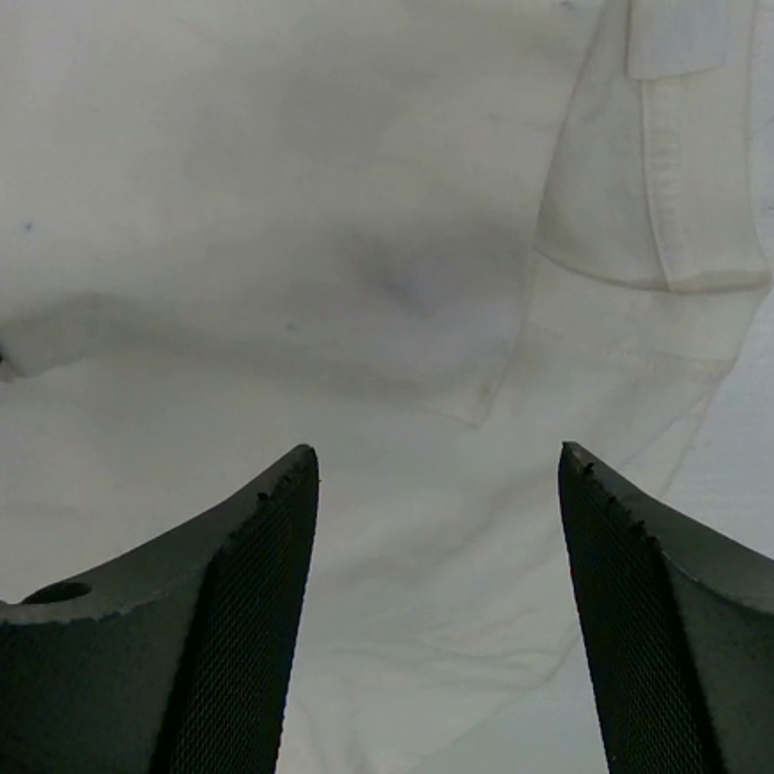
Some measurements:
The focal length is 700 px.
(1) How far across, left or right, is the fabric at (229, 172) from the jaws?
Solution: Left by 2.6 inches
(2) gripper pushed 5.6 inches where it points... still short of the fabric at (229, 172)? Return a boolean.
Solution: False
